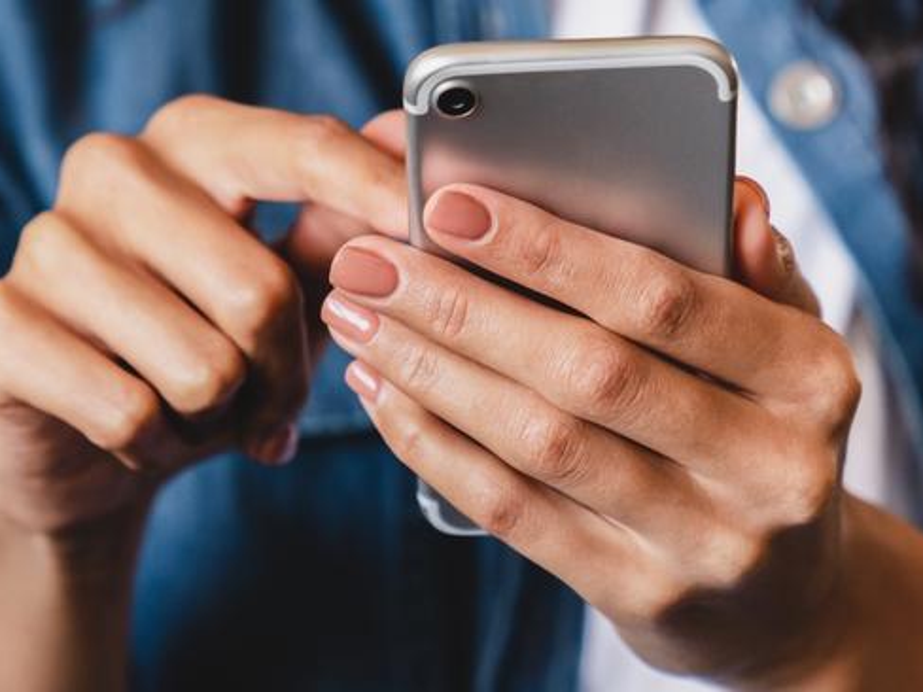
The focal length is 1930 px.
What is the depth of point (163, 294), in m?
0.442
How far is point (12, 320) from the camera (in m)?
0.449
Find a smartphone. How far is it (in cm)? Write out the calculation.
Pixel: (581, 146)
Edges: (407, 173), (732, 123)
Size in the image = √((732 − 407)² + (173 − 123)²) = 329 px
True size ≈ 6.8 cm
Depth = focal length × true size ÷ size in the image = 1930 × 6.8 ÷ 329 = 39.9 cm
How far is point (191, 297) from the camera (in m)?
0.443
